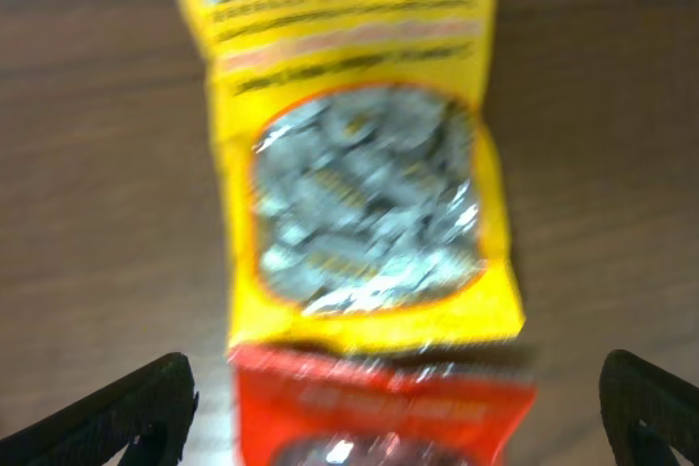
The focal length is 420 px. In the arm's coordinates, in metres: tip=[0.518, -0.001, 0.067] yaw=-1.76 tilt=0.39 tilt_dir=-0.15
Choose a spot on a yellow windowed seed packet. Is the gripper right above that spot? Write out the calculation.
Yellow windowed seed packet: at (361, 194)
Spot straight below the gripper: (393, 324)
Offset right in the image ≈ -0.011 m
Offset up in the image ≈ 0.046 m
Image right, in the arm's axes = (cos(yaw), sin(yaw)) = (cos(-1.76), sin(-1.76)) = (-0.188, -0.982)
Image up, in the arm's axes = (-sin(yaw), cos(yaw)) = (0.982, -0.188)
Move = offset right · image right + offset up · image up = -0.011 · (-0.188, -0.982) + 0.046 · (0.982, -0.188) = (0.047, 0.002) m
New position = tip + move = (0.518, -0.001) + (0.047, 0.002) = (0.565, 0.001) m
Distance to move = √(0.047² + 0.002²) = 0.047 m
Lined up (within 0.02 m)? 0.047 ≥ 0.02, so no
